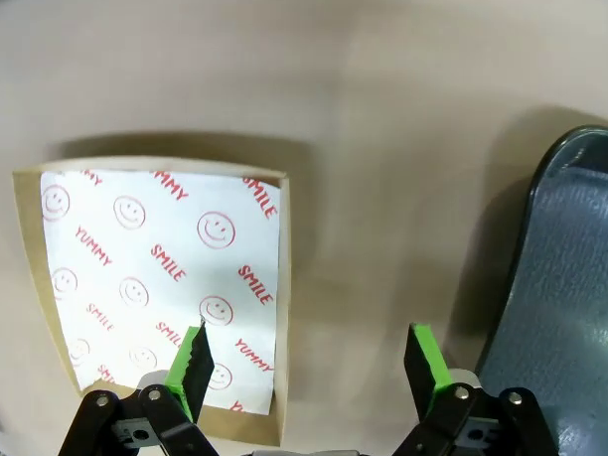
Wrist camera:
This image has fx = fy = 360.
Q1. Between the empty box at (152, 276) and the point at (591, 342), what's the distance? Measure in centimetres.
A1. approximately 24.4 centimetres

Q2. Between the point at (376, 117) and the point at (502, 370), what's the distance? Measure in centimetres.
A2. approximately 14.7 centimetres

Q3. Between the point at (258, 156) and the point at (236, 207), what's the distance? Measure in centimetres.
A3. approximately 2.2 centimetres

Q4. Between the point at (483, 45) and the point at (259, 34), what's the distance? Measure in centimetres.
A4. approximately 8.6 centimetres

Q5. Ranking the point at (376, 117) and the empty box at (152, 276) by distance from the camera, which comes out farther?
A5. the empty box at (152, 276)

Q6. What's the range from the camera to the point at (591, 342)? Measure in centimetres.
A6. approximately 15.4 centimetres

